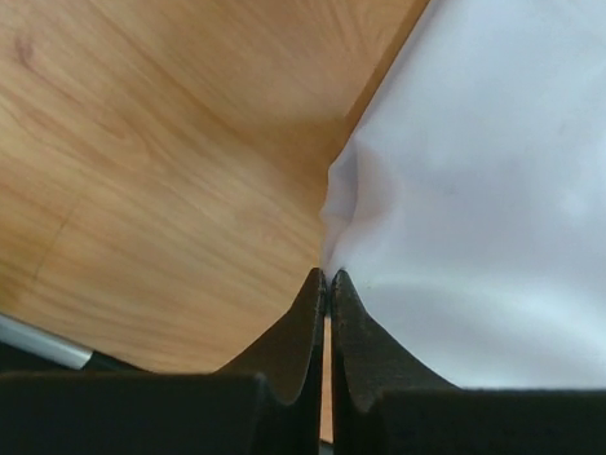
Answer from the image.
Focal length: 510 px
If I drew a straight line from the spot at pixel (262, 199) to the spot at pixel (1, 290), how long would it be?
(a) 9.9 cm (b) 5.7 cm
(a) 9.9 cm
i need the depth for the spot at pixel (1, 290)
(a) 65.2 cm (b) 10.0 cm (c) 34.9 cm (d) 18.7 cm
(d) 18.7 cm
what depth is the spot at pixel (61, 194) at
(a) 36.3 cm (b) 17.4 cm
(b) 17.4 cm
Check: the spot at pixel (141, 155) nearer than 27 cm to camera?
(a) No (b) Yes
(b) Yes
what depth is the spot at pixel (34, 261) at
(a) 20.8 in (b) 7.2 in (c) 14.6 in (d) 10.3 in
(b) 7.2 in
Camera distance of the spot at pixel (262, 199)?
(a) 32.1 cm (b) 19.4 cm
(b) 19.4 cm
